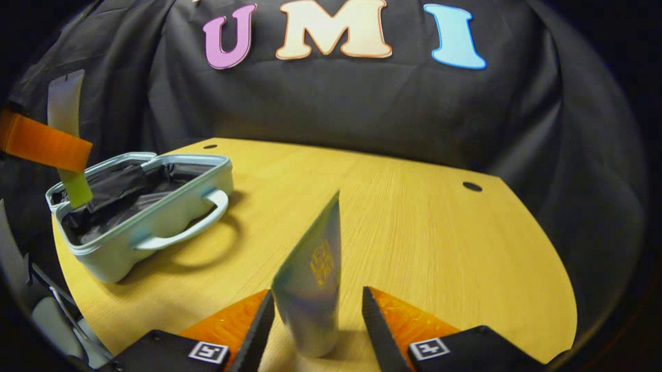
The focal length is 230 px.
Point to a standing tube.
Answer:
(311, 285)

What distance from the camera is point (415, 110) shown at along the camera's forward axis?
612 millimetres

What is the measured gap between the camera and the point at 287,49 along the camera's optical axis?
23.99 inches

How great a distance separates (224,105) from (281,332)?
896 mm

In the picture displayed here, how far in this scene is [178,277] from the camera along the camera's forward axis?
206mm

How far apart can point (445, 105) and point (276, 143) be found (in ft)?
1.967

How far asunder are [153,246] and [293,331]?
214 millimetres

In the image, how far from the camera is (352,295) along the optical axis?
21.9 cm

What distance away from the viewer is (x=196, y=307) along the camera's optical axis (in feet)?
0.568

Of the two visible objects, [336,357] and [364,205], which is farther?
[364,205]

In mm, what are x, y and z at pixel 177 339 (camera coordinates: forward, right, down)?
(54, -65, 74)

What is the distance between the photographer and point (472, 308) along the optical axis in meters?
0.186

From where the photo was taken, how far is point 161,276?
20.1 centimetres

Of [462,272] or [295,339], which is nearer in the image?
[295,339]

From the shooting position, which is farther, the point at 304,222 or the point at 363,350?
the point at 304,222

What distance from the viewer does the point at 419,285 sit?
0.232 metres

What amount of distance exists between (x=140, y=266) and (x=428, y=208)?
51.4cm

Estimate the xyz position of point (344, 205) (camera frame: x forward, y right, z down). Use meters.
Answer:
(0.404, 0.024, 0.041)
